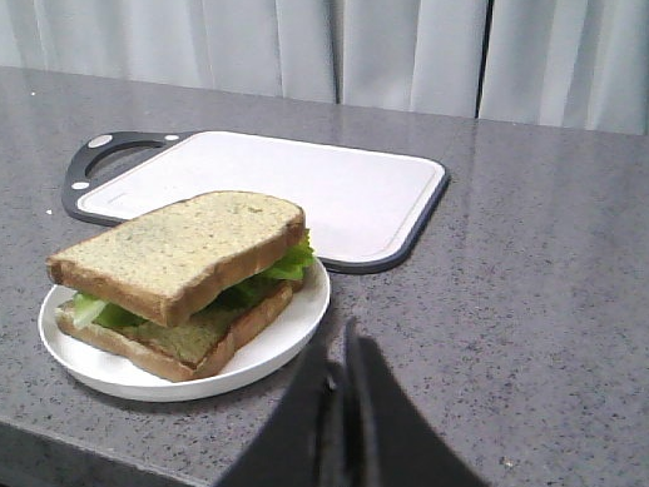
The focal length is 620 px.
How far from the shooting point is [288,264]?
402mm

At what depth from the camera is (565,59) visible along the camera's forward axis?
736mm

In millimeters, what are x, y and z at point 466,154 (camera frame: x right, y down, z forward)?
(159, -100, 687)

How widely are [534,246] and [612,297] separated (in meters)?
0.081

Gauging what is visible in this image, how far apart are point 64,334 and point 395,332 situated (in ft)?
0.688

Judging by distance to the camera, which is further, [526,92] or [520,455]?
[526,92]

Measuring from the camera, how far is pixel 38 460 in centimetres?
34.2

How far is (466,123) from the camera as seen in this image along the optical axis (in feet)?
2.575

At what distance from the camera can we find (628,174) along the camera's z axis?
63.7 cm

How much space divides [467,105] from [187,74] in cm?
42.6

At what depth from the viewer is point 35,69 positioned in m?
1.024

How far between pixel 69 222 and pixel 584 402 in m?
0.432

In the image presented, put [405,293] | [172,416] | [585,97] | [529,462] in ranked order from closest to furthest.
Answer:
[529,462]
[172,416]
[405,293]
[585,97]

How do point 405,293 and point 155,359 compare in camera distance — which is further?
point 405,293

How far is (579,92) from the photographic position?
0.752 meters

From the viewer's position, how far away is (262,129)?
76.1 cm

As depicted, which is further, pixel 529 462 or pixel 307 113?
pixel 307 113

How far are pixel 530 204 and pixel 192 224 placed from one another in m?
0.327

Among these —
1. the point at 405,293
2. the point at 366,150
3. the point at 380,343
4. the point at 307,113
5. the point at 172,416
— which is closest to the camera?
the point at 172,416

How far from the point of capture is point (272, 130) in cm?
75.6

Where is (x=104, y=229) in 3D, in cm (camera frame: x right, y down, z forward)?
(-18.9, -1.2, 53.3)

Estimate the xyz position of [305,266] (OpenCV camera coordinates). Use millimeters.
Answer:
(-13, 15, 409)

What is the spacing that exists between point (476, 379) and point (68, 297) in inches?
10.52
